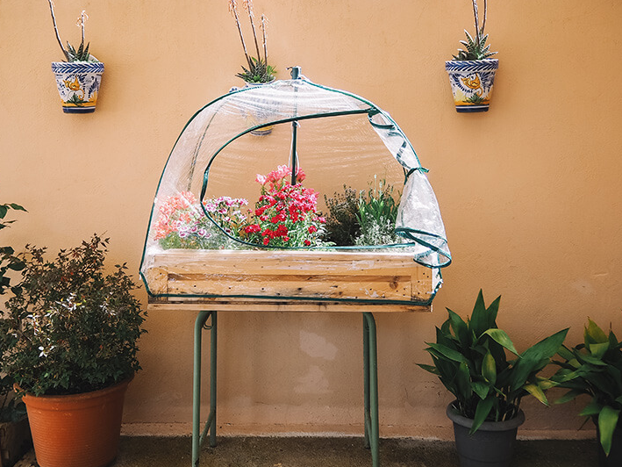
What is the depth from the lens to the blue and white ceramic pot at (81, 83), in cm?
321.9
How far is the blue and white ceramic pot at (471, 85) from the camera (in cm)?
312.3
